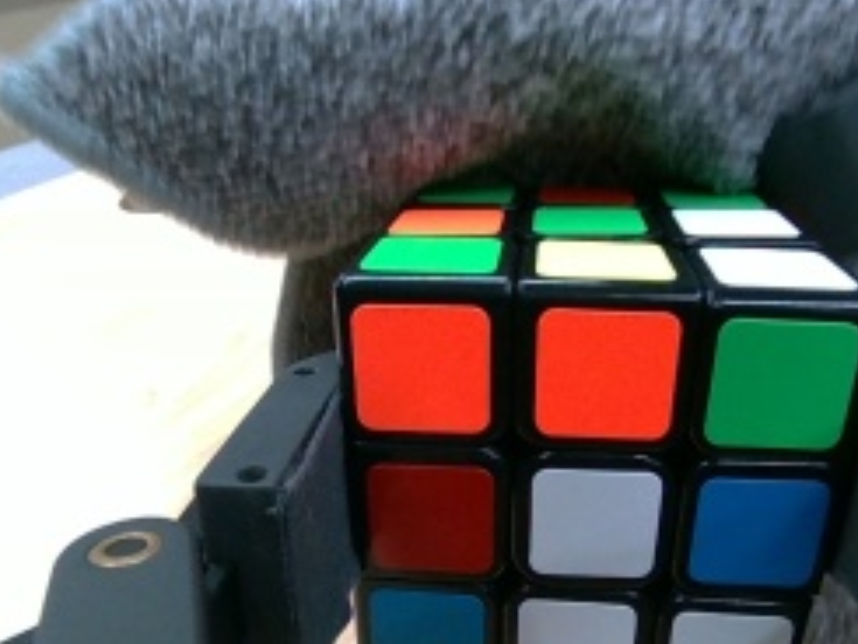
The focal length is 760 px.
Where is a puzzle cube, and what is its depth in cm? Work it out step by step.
Position in the image: (607, 481)
Edge pixels: (349, 434), (853, 454)
Size in pixels = √((853 - 349)² + (454 - 434)²) = 504 px
True size ≈ 5.4 cm
Distance = focal length · true size / size in pixels = 760 · 5.4 / 504 = 8.1 cm
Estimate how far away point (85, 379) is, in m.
0.313
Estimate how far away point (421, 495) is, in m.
0.086
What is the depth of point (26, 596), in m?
0.226
